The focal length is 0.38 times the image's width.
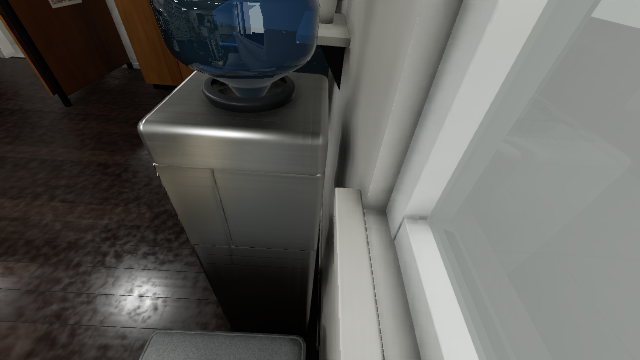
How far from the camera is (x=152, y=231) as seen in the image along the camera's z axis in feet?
4.59

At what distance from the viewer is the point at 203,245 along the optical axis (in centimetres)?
64.7

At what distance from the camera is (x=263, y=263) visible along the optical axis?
2.287ft

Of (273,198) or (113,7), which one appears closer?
(273,198)

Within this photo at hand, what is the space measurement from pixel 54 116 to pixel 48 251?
156.6 centimetres

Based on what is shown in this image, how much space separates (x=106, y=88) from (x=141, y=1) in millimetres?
1031

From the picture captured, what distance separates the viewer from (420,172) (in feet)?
0.81

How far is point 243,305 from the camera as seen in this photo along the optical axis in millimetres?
890

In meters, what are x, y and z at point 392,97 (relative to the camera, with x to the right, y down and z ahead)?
(0.072, -0.082, 0.252)

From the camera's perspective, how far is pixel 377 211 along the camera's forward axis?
13.79 inches

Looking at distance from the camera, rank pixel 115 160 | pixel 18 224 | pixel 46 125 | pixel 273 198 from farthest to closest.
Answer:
pixel 46 125
pixel 115 160
pixel 18 224
pixel 273 198

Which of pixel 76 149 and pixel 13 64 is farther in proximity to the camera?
pixel 13 64

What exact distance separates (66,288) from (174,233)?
1.537ft

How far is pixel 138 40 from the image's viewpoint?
7.605 ft

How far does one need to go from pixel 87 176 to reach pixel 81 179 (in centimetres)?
3.5

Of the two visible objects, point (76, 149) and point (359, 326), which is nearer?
point (359, 326)

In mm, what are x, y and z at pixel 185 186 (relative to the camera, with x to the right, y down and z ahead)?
(-268, 13, 506)

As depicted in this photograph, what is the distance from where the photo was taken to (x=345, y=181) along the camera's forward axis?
1.862 feet

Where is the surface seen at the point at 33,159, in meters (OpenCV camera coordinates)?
(-1.982, -0.142, 1.758)

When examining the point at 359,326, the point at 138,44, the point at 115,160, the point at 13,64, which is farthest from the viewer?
the point at 13,64

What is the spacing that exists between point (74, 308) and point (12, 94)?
2641 mm

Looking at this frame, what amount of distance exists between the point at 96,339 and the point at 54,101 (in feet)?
8.13

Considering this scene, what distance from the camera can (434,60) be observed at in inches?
8.70
